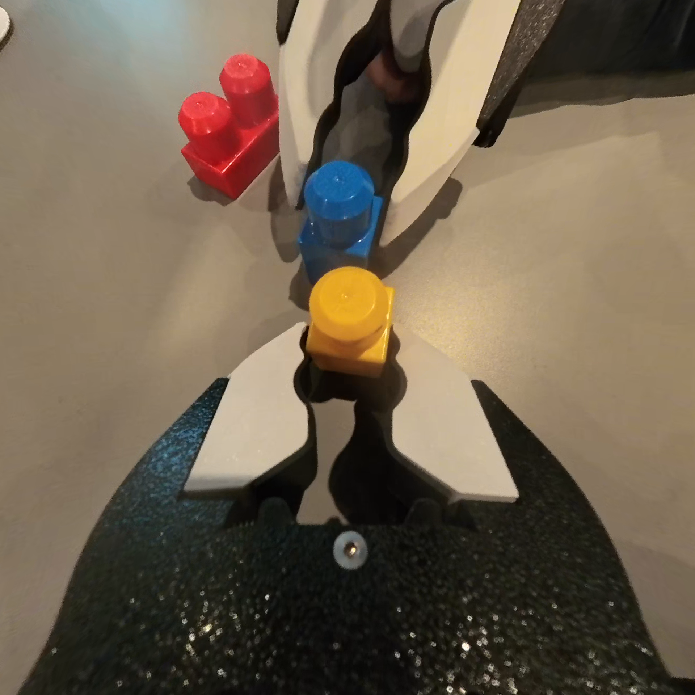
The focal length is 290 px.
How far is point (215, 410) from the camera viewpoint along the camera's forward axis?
82mm

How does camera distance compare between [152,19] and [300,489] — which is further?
[152,19]

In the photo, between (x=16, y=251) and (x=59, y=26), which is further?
(x=59, y=26)

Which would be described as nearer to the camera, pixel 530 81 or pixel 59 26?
pixel 530 81

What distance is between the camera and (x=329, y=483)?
0.134 meters

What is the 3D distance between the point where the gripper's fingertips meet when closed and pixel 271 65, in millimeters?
208

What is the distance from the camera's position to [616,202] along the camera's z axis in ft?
0.563

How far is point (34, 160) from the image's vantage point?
0.187 m

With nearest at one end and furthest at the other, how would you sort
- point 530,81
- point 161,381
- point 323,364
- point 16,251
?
point 323,364 → point 161,381 → point 16,251 → point 530,81

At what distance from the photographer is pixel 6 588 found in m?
0.125

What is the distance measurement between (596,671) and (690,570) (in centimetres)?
14.9

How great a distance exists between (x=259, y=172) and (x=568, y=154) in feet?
0.631

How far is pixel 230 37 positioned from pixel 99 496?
30.8 cm

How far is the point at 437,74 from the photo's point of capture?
0.108 meters

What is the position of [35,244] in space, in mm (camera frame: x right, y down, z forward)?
(-183, -60, 170)

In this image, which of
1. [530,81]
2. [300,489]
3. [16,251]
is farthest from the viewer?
[530,81]

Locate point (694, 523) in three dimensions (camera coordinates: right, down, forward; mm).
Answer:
(151, 77, 127)

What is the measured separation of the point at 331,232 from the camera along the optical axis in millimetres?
115

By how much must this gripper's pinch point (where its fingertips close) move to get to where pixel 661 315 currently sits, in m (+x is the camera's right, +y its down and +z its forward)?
(0.164, -0.007, 0.009)

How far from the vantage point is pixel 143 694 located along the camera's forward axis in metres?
0.036

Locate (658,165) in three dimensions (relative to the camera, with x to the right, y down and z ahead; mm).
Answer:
(190, -111, 178)

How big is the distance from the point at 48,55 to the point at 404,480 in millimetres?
365

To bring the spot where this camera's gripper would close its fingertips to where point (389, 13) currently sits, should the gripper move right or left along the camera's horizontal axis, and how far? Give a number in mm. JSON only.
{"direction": "right", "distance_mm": 18}

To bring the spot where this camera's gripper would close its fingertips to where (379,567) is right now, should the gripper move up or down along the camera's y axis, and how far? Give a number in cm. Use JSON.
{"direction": "down", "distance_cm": 4.5}

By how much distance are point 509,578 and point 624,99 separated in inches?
11.53

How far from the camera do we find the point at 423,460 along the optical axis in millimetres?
69

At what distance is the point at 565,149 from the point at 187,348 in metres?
0.255
